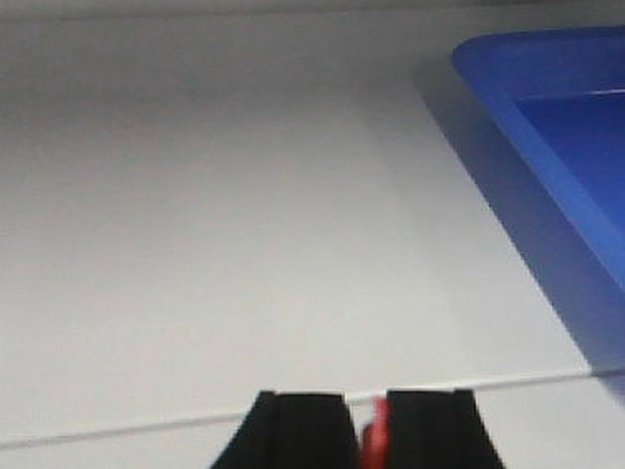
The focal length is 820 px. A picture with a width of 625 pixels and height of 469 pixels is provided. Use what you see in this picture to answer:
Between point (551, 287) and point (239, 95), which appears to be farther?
point (239, 95)

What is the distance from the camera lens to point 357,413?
0.245 metres

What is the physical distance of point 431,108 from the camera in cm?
42.0

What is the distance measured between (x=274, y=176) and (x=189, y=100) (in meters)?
0.093

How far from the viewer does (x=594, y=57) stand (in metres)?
0.418

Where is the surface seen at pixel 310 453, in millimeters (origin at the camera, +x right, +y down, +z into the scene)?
(0, 27, 101)

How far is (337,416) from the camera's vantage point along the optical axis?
0.110 meters

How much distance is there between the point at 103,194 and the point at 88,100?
0.099 metres

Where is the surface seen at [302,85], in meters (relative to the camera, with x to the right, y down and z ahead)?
(-0.005, -0.082, 0.447)

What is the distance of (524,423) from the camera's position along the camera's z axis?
0.240 m

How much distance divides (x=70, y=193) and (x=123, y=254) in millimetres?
55

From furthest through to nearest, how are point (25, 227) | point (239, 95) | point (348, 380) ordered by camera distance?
point (239, 95), point (25, 227), point (348, 380)

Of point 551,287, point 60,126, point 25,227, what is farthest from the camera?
point 60,126

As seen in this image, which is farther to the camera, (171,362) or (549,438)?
(171,362)

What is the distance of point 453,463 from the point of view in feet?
0.317

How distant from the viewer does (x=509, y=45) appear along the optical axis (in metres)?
0.410

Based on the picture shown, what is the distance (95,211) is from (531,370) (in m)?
0.187

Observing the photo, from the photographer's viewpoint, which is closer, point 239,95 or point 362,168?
point 362,168

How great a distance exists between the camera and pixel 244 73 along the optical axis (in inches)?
18.18

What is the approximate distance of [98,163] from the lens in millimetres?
376

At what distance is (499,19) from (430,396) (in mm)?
468

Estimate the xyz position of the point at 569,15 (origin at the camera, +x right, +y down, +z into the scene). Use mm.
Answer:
(172, -147, 541)

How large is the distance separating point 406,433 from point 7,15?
19.77 inches
